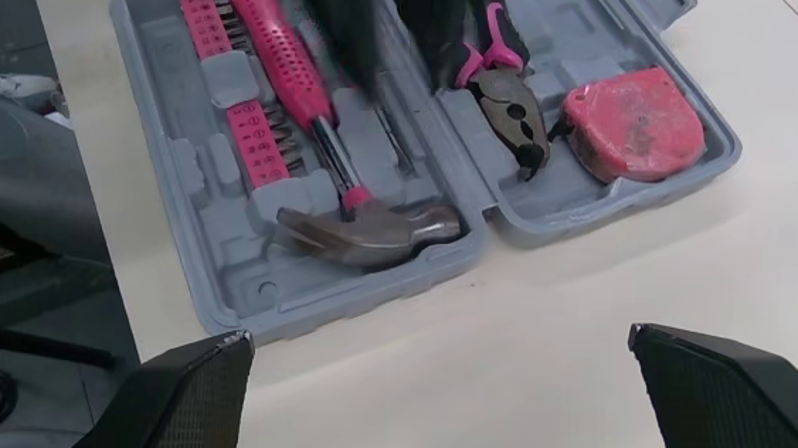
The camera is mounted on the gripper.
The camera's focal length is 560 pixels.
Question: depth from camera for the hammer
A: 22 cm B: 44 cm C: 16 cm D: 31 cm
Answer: A

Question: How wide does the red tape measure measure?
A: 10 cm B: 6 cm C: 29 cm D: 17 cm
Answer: B

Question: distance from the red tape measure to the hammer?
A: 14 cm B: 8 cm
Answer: A

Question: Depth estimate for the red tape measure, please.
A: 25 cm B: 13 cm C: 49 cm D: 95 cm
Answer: A

